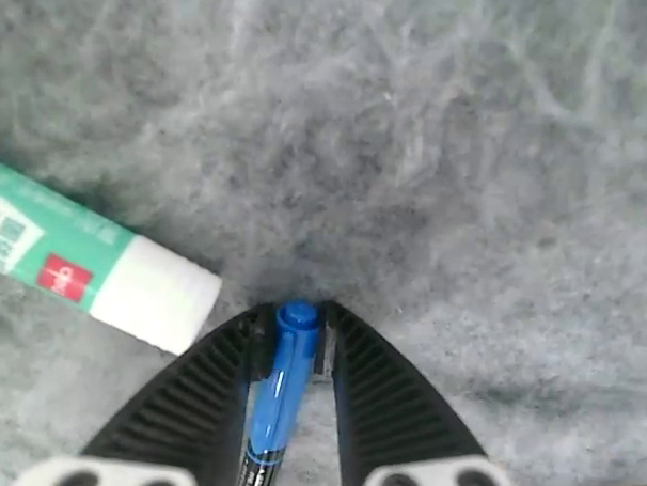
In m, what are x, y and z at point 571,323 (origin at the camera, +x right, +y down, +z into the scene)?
(0.059, 0.019, 0.115)

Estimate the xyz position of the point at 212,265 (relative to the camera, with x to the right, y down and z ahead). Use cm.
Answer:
(-2.6, 0.5, 11.4)

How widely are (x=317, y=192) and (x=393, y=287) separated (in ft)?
0.095

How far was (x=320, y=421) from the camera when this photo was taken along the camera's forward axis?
130 mm

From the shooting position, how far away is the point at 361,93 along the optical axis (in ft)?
0.322

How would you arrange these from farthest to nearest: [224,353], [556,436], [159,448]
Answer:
[556,436]
[224,353]
[159,448]

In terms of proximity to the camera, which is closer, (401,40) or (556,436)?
(401,40)

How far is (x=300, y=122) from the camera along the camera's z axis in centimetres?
10.1

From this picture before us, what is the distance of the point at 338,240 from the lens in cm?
11.0

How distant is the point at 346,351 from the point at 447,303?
2.8 centimetres

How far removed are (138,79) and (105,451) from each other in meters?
0.070

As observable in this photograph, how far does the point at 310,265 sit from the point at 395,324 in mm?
26

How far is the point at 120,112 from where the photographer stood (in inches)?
3.97

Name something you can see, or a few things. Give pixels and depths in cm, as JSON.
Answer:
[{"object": "blue pen", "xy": [282, 385], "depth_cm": 11.5}]

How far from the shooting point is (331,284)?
0.114 metres

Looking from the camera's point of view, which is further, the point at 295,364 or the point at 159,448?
the point at 295,364

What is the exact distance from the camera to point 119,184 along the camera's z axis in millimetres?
107

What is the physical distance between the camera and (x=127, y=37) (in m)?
0.095
